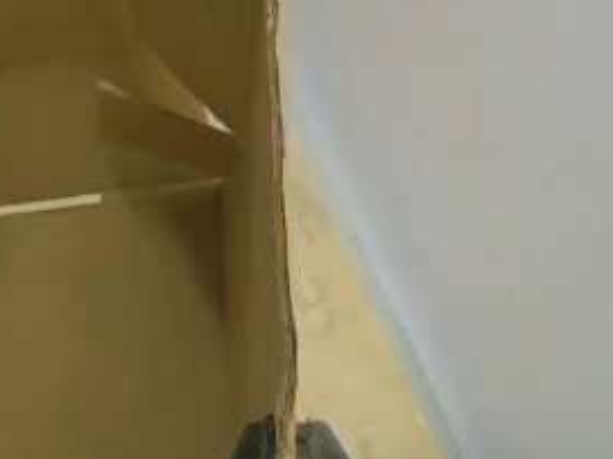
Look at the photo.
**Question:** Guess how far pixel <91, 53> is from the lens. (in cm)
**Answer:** Roughly 40.1 cm

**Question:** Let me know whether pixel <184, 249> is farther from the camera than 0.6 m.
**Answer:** No

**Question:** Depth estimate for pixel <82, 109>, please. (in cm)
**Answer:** Roughly 41.9 cm

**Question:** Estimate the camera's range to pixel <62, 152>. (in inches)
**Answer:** Roughly 17.1 in

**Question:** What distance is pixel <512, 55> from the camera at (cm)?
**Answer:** Roughly 70.0 cm

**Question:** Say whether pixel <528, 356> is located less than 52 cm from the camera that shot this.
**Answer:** No

